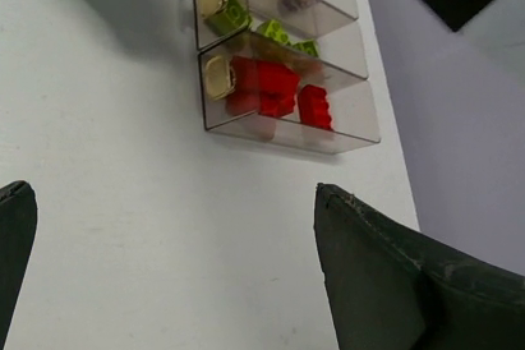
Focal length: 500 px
The distance separating the bins at (284, 132) from the fingertips is 0.35 meters.
The fingertips would draw even with the red bricks at (271, 82) after a forward move of 0.27 meters.
